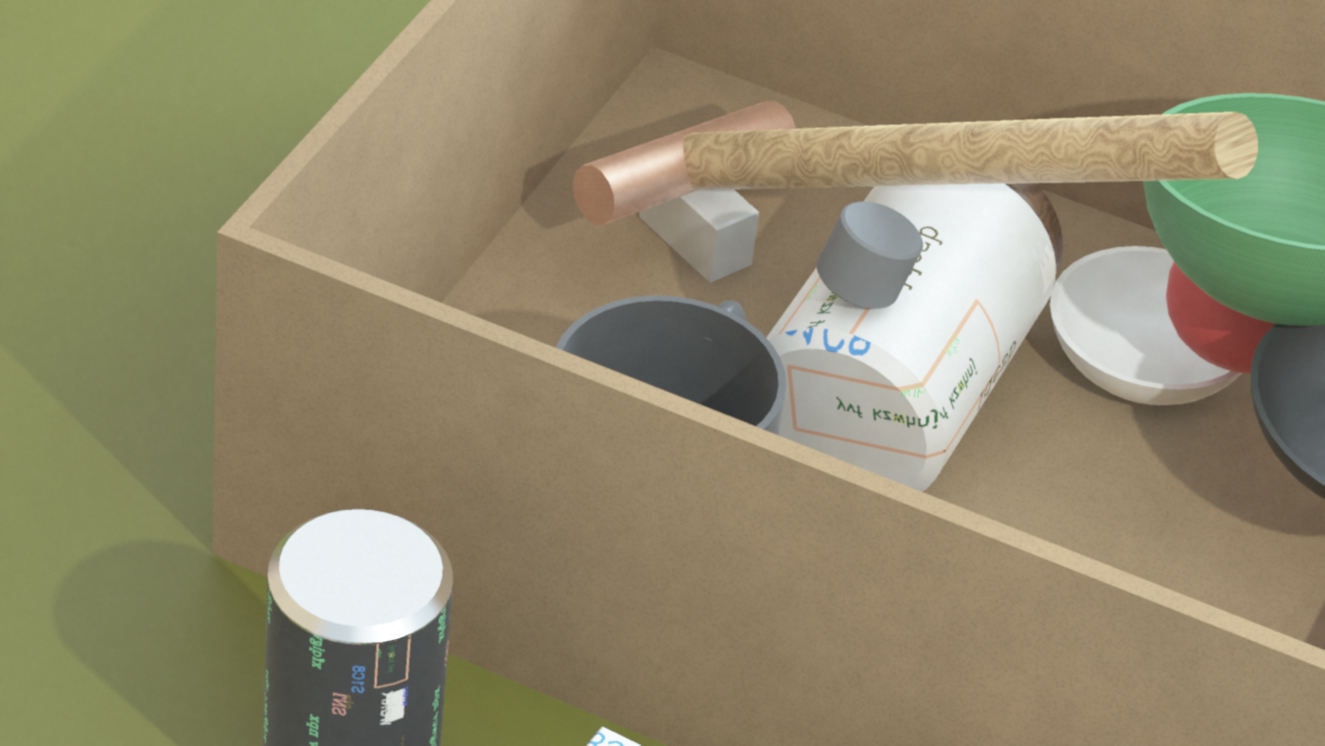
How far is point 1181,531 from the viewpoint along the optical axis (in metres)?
1.557

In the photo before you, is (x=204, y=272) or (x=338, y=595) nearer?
(x=338, y=595)

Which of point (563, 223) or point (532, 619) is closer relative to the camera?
point (532, 619)

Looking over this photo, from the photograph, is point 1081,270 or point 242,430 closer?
point 242,430

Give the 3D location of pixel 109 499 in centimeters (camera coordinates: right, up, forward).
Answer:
(-22.4, -5.1, 151.8)

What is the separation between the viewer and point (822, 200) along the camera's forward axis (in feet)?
5.561

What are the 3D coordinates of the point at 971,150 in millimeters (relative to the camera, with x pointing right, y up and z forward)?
(123, 88, 1489)

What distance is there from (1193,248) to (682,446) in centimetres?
24.6

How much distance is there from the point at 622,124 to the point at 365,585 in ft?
1.466

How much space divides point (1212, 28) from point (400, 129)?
1.206 feet

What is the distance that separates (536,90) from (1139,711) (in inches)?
17.85

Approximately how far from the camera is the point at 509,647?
1454 mm

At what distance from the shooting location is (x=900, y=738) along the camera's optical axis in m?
1.387

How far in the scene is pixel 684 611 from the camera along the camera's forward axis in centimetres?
139.7

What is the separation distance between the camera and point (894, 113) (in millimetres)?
1727

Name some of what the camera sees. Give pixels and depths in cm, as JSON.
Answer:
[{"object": "hammer", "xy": [911, 155], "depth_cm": 151.4}, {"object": "block", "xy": [708, 230], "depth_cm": 162.9}]

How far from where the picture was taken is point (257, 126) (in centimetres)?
170.2

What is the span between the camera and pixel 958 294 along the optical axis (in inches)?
60.17
